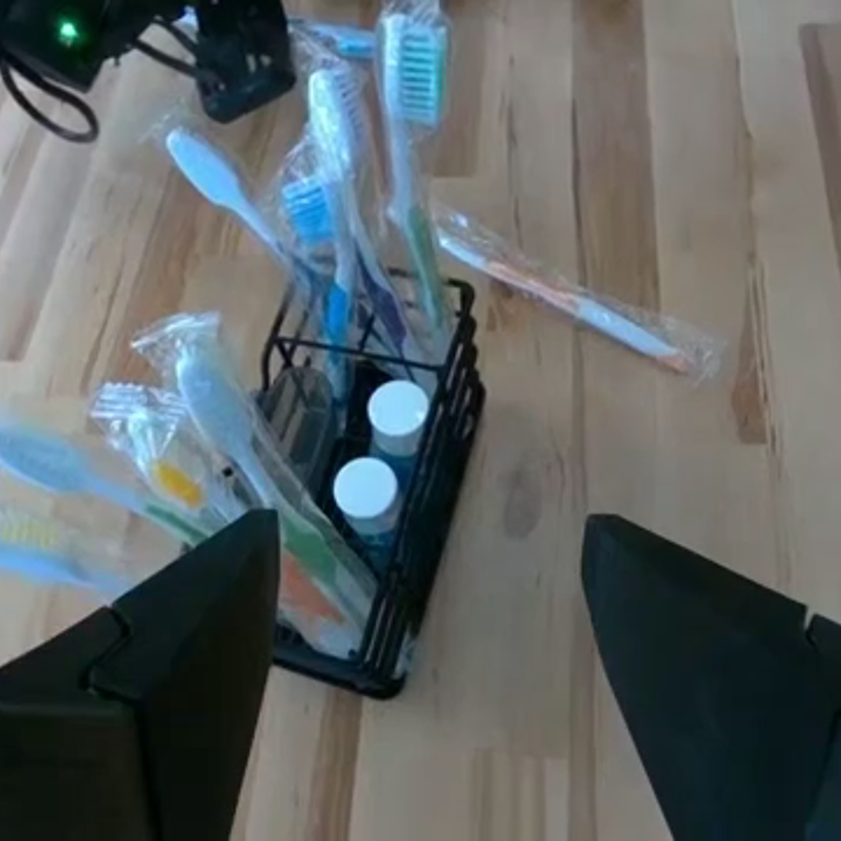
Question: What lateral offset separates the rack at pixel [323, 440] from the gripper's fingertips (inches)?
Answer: Something like 1.0 inches to the left.

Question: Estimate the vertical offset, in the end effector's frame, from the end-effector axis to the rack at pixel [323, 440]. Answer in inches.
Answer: Move the gripper 2.1 inches down.

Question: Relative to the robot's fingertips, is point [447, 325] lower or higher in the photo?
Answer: In the photo, point [447, 325] appears higher than the robot's fingertips.

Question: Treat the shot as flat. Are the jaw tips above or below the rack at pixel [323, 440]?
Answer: The jaw tips appear below the rack at pixel [323, 440] in the shot.

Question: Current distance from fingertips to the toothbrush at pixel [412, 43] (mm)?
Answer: approx 154 millimeters

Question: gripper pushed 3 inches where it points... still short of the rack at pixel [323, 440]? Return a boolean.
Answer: true

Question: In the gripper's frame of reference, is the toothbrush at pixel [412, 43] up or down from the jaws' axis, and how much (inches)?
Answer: Go 3.3 inches up.

